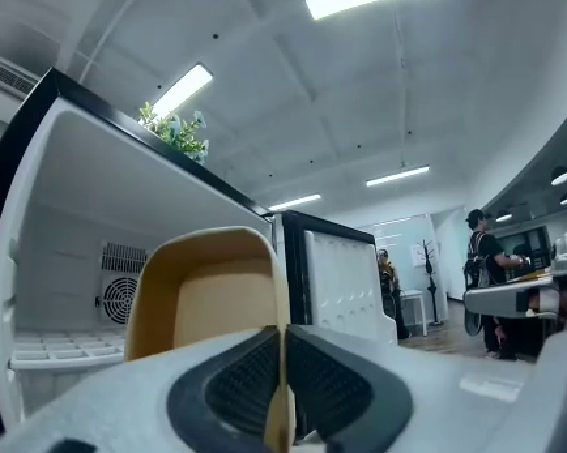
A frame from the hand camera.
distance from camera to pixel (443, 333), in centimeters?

About 262.8 centimeters.

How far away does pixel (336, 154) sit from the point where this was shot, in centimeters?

About 390.1 centimeters.

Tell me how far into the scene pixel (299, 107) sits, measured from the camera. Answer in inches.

About 110.2 inches.

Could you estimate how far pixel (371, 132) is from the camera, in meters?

About 3.324 meters.

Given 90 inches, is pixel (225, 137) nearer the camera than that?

No.

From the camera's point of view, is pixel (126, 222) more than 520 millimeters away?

No.

